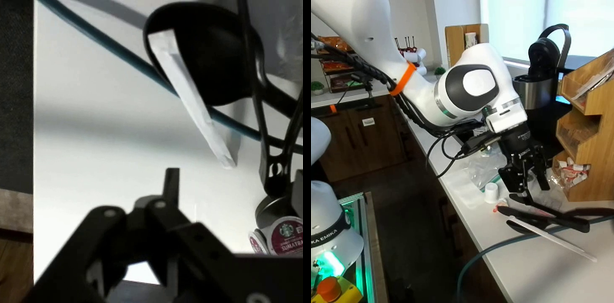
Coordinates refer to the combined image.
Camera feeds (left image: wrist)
Along the camera's viewing axis, the teal hose near <233, 123> is 9.6 in out.
Along the camera's viewing axis, the black ladle near <209, 58> is 8.1 in out.
Along the camera's viewing axis, the point at <222, 185> is 14.3 in out.
Along the camera's viewing axis, the pale counter near <90, 168> is 14.2 in out.
